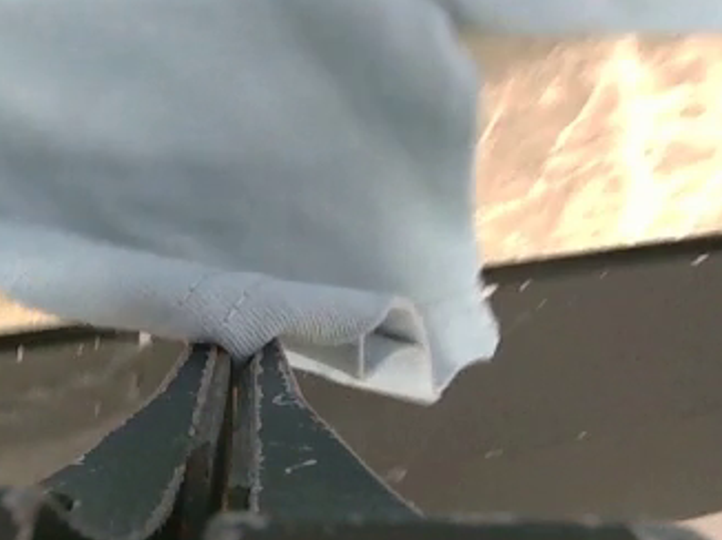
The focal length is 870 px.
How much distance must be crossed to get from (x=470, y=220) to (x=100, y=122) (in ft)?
0.345

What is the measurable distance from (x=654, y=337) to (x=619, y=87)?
0.092 m

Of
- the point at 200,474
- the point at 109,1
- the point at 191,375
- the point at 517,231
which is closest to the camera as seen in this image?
the point at 200,474

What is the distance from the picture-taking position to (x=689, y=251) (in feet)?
0.971

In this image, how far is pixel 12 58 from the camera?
0.187m

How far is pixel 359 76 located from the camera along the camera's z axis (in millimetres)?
217

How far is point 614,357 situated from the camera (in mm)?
300

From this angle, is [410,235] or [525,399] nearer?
[410,235]

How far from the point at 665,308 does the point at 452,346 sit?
0.271 feet

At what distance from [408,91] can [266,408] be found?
0.135m

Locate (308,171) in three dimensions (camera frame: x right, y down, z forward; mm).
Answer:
(-14, -26, 224)

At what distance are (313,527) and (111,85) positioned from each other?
0.182 meters

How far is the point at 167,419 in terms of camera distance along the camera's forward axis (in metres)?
0.099

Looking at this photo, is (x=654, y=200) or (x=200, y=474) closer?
(x=200, y=474)

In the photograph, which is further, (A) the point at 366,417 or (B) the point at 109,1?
(A) the point at 366,417

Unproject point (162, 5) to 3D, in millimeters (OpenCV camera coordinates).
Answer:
(-46, -61, 195)

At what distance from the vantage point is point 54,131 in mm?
196

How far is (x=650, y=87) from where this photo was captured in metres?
0.262

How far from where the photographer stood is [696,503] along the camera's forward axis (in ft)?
1.144

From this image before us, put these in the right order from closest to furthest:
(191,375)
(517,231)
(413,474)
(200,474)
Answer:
(200,474) → (191,375) → (517,231) → (413,474)

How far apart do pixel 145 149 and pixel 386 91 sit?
0.205 feet

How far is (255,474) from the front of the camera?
3.30 inches

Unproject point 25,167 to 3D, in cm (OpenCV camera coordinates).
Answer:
(-7.9, -2.4, 19.7)
